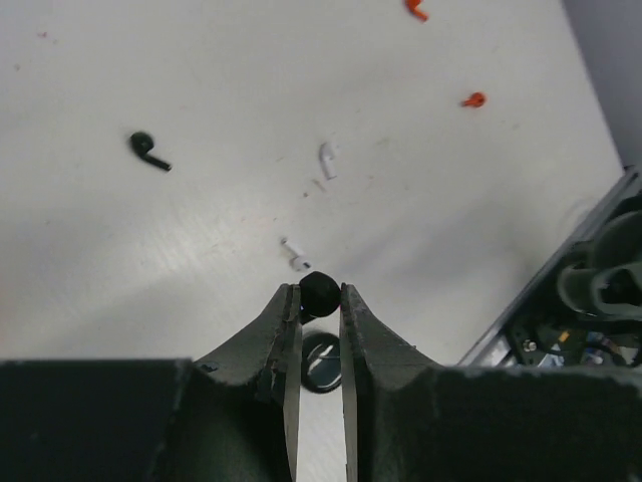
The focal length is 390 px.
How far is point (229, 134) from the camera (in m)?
0.307
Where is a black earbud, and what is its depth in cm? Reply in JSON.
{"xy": [141, 143], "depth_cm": 27.2}
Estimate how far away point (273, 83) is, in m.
0.327
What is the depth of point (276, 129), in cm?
32.6
